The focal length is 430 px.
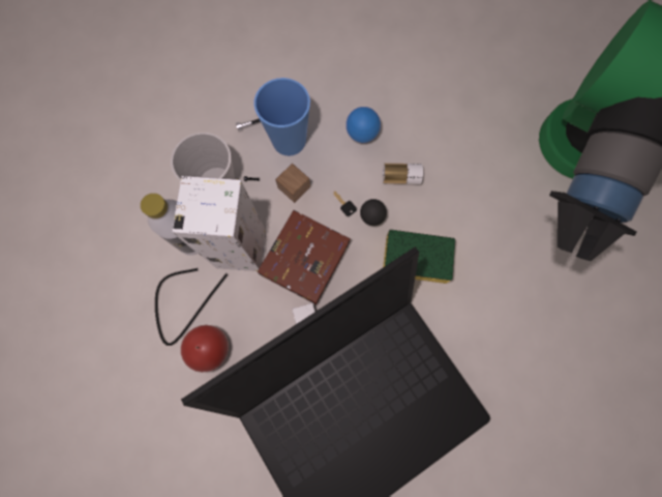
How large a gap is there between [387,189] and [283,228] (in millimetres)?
184

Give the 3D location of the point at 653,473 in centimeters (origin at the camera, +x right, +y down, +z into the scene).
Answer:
(45.0, 31.4, 59.6)

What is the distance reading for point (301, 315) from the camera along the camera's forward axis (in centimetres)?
62.0

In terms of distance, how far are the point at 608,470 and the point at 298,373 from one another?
1.493ft

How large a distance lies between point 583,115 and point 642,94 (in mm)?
209

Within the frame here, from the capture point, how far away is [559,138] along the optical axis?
0.689 meters

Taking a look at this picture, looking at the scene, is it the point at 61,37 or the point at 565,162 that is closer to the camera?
the point at 565,162

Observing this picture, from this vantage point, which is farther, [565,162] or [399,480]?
[565,162]

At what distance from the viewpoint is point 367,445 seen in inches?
23.36

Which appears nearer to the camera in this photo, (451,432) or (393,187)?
(451,432)

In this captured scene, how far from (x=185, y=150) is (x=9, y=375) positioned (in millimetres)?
420

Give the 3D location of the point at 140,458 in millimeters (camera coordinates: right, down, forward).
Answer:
(-268, 295, 600)

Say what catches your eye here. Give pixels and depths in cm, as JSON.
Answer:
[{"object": "block", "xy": [293, 182], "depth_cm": 66.5}, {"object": "laptop", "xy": [350, 393], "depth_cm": 61.1}, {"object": "box", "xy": [304, 257], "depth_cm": 64.7}, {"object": "battery", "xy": [402, 173], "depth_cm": 67.7}]

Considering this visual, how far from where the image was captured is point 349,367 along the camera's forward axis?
62.0 cm

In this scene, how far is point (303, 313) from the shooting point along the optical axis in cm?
62.1

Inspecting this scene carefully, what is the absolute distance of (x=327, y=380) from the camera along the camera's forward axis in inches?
24.23

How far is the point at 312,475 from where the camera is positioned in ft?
1.915

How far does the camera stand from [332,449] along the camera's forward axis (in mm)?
591
